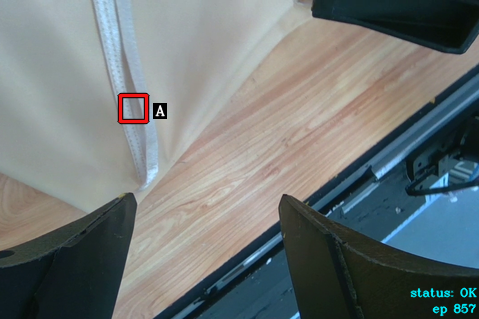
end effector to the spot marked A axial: 7cm
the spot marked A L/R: left
